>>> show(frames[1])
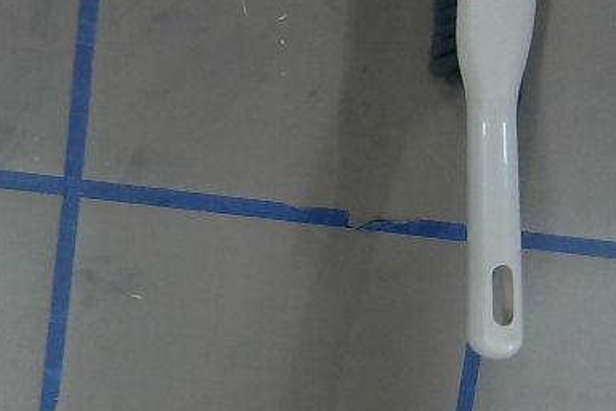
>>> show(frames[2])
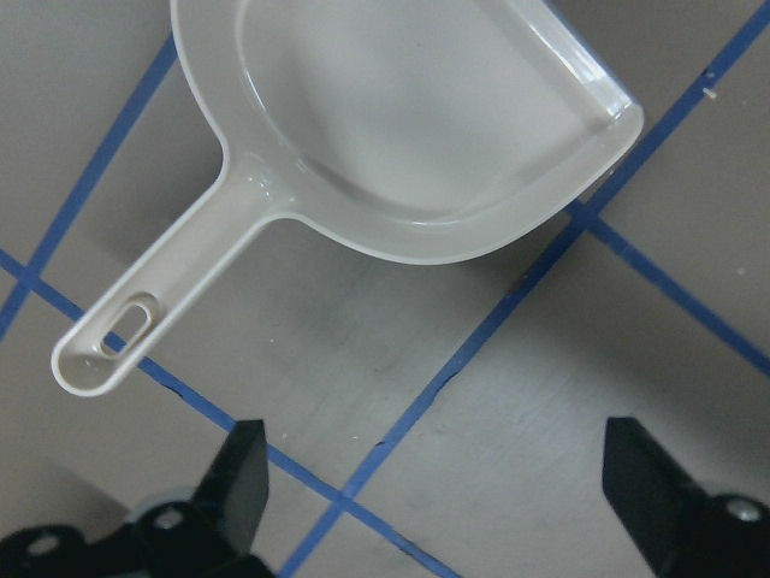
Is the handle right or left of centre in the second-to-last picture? Right.
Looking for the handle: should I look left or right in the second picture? Left.
